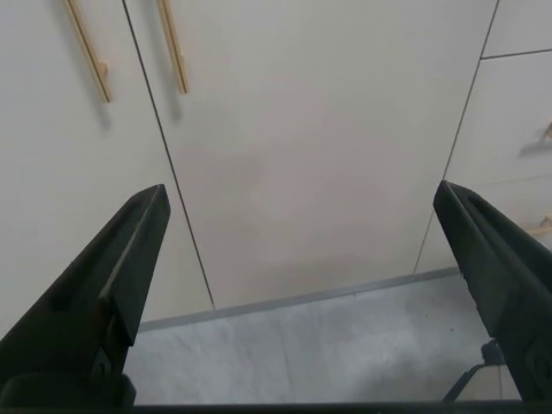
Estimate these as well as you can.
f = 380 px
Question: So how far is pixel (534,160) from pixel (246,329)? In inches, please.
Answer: 24.6 inches.

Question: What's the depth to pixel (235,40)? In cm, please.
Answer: 40.4 centimeters.

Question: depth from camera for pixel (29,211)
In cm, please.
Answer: 51.1 centimeters.

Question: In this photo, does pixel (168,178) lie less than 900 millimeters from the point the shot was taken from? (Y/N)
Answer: Y.

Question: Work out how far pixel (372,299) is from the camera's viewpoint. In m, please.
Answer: 0.844 meters.

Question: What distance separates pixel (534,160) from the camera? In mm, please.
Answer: 610 millimeters.

